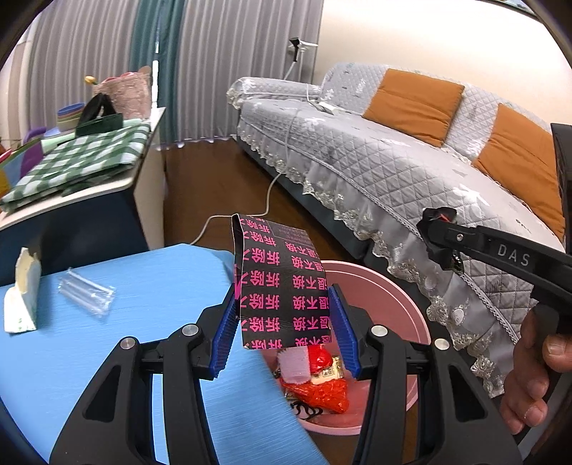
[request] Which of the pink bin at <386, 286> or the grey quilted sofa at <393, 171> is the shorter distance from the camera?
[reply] the pink bin
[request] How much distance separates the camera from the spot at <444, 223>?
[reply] 14.0 cm
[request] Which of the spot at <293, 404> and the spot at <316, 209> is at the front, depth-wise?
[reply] the spot at <293, 404>
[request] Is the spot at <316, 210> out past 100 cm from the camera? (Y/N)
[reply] N
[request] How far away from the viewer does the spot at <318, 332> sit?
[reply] 10.6 cm
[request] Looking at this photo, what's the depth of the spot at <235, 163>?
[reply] 138.5 cm
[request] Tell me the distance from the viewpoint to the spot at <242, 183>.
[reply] 113.8 cm
